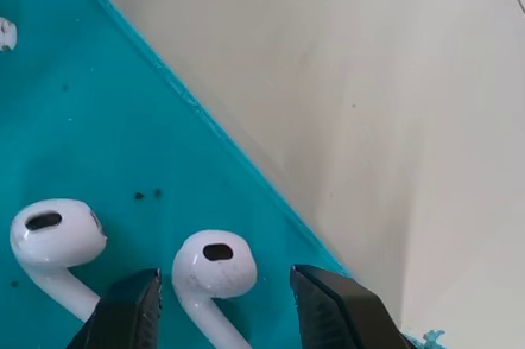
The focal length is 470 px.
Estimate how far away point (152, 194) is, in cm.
11.4
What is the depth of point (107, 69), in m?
0.11
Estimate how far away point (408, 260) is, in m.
0.13
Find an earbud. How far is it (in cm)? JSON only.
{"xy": [57, 234], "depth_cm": 9.6}
